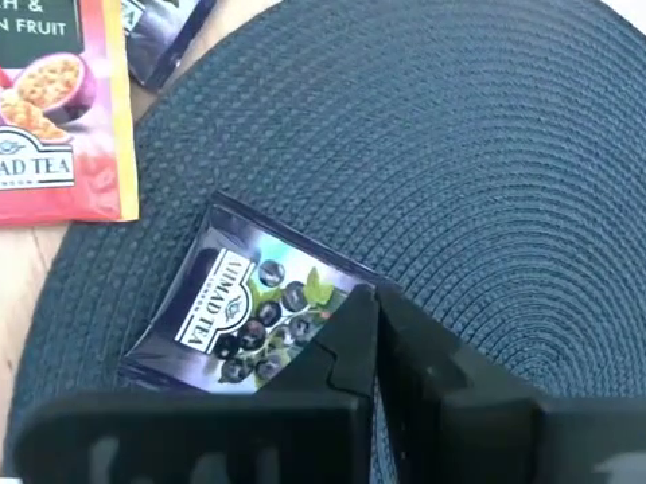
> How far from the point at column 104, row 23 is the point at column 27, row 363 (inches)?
4.1
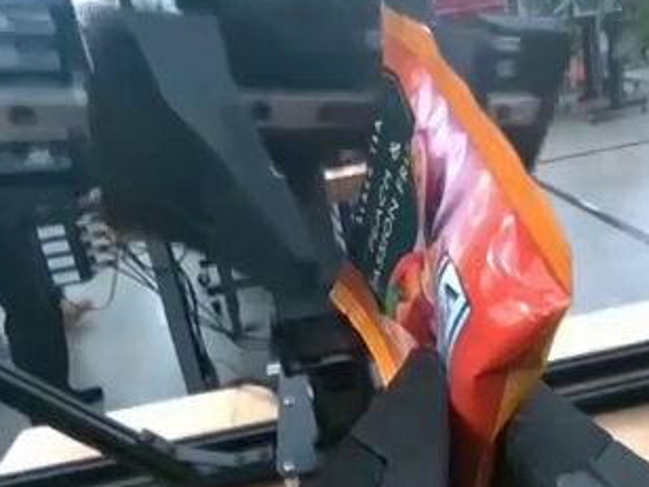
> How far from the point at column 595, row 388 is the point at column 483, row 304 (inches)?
21.4
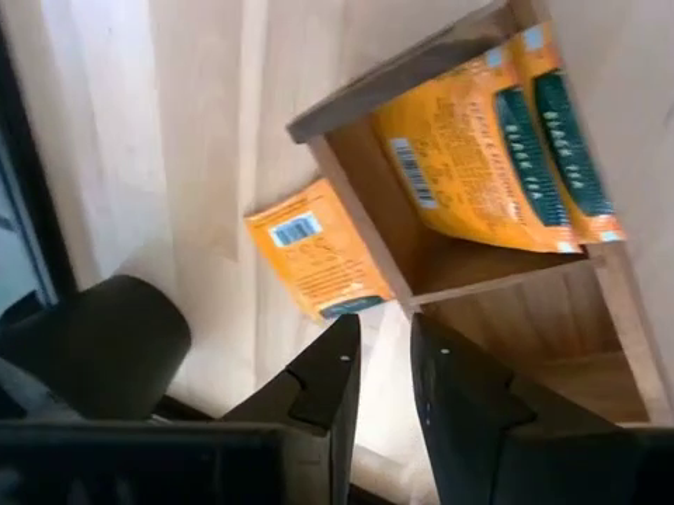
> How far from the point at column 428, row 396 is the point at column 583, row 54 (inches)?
5.0
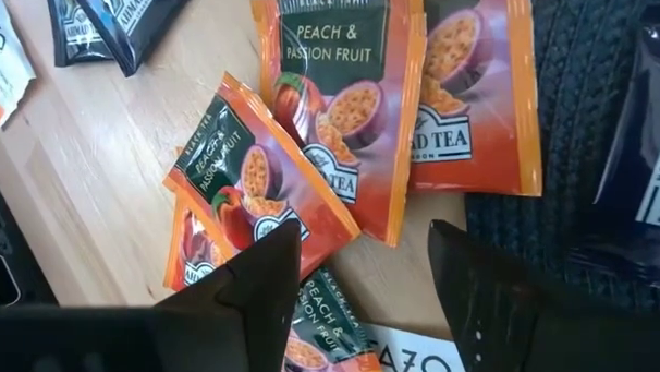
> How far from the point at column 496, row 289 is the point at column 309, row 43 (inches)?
3.6
